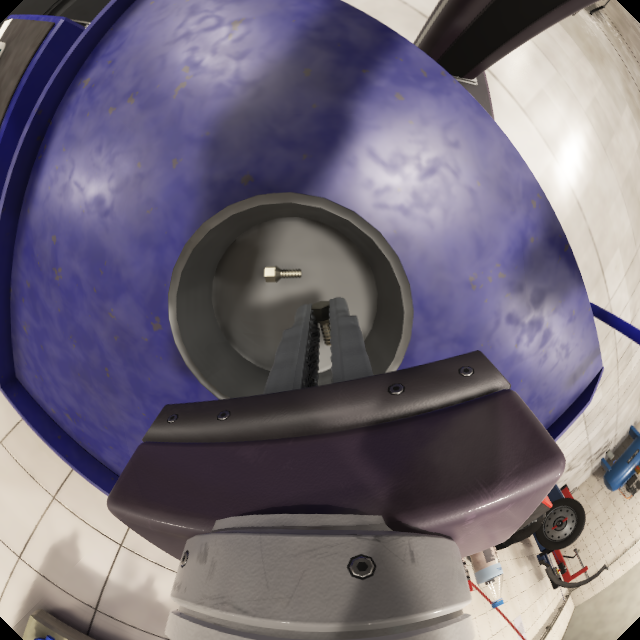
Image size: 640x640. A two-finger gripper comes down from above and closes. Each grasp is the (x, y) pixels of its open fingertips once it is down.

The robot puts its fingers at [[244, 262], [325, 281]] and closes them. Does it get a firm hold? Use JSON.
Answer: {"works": true}

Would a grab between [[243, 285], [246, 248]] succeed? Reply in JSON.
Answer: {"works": false, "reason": "misses"}

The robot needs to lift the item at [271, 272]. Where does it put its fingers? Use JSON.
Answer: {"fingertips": [[281, 291], [287, 253]]}

